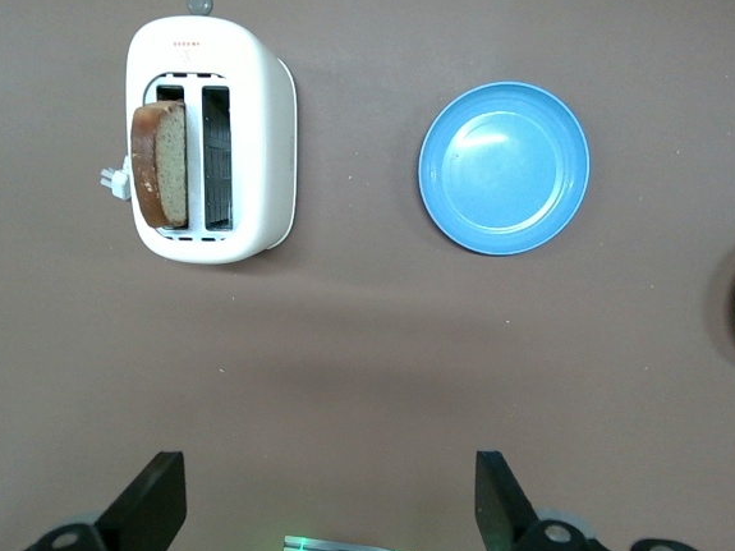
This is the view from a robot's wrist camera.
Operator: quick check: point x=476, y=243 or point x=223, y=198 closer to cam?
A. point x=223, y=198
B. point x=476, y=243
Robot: A.
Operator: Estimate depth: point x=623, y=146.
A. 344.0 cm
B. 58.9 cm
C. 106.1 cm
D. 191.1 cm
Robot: B.
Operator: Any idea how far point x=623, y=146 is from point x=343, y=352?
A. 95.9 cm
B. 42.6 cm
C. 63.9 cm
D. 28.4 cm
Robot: B.
